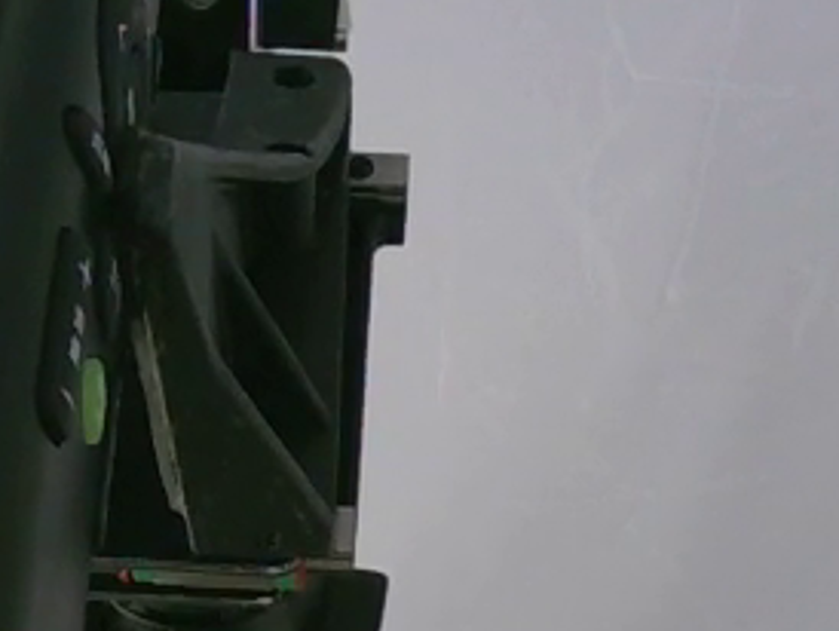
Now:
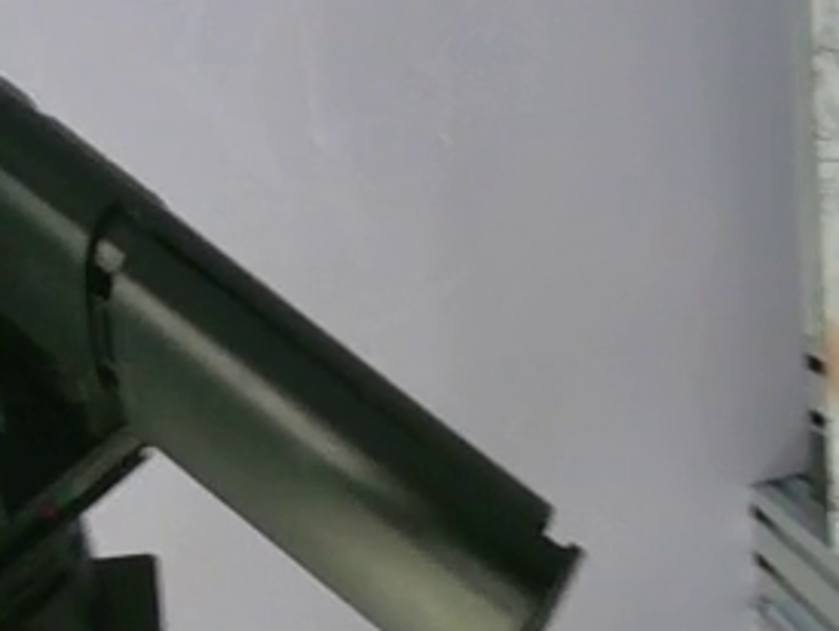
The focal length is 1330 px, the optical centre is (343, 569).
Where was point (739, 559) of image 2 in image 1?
out of view
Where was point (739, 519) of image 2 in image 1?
out of view
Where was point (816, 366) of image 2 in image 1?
out of view
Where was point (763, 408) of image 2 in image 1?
out of view
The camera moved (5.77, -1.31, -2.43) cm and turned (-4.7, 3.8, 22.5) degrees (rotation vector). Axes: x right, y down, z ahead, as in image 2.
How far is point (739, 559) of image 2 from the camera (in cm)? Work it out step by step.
Same point in image 1: out of view, so can't triangulate
Depth by eye ≈ 77.9 cm
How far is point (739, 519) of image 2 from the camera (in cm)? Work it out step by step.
Same point in image 1: out of view, so can't triangulate
Depth by eye ≈ 76.9 cm
